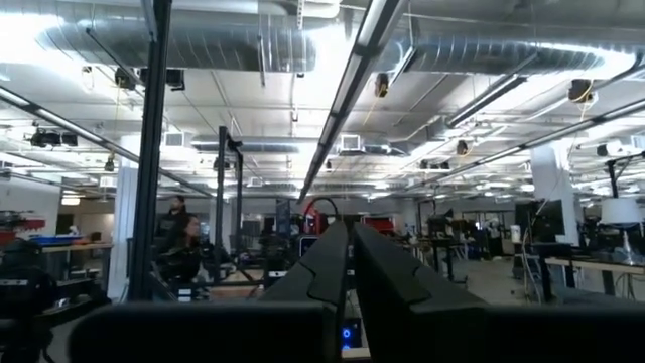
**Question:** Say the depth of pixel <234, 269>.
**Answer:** 248.7 centimeters

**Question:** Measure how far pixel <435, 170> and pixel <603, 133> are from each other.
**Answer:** 207.8 centimeters

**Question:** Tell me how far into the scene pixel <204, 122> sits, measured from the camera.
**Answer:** 402.9 centimeters

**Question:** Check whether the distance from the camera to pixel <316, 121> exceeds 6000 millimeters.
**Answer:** No

